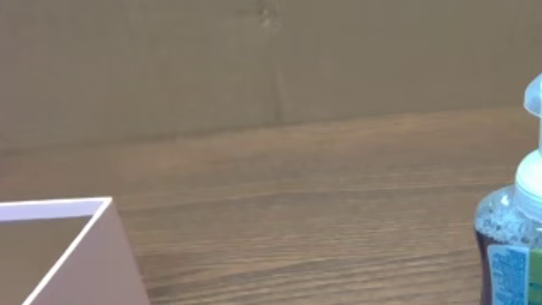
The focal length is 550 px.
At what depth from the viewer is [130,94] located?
65.7 cm

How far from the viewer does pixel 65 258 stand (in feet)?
0.927

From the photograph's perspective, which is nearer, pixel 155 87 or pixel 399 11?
pixel 399 11

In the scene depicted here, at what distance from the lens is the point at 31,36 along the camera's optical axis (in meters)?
0.641

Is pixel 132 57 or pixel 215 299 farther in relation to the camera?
pixel 132 57

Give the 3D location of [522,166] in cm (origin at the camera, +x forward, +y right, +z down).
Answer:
(24.7, 11.8, 0.6)

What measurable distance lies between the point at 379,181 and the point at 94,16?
35.7 centimetres

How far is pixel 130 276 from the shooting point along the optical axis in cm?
34.2

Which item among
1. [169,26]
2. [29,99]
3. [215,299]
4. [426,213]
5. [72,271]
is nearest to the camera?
[72,271]

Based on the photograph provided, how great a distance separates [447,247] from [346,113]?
26.1cm

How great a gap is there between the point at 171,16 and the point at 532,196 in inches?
18.10

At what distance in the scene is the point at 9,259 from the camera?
0.379 m

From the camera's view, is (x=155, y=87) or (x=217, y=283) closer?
(x=217, y=283)

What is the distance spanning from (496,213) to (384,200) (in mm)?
213

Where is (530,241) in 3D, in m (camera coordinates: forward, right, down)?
(0.236, 0.116, 0.040)

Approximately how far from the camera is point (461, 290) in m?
0.353

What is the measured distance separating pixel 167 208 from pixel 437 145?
264mm

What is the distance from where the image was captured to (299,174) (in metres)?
0.534

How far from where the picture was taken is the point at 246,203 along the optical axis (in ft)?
1.651

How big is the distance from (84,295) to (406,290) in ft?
0.650

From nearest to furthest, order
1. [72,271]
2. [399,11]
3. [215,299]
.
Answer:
[72,271] → [215,299] → [399,11]

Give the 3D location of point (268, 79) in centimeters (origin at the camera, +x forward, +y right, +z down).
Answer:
(61.9, -0.1, -8.2)

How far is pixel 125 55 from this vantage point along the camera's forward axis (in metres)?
0.634
